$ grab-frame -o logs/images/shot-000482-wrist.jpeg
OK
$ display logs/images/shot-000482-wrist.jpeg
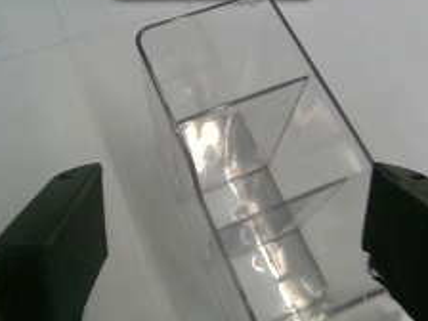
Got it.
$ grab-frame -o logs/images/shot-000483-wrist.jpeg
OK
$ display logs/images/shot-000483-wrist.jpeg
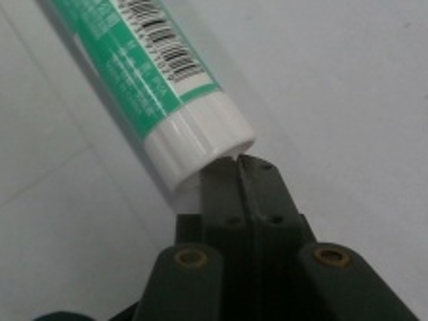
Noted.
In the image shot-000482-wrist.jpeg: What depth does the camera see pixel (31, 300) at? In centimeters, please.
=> 6.7 cm
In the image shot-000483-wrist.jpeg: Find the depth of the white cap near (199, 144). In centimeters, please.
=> 9.9 cm
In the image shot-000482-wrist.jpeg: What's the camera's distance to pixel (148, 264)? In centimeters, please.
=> 23.2 cm
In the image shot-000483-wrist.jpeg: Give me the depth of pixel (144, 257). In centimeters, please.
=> 11.4 cm
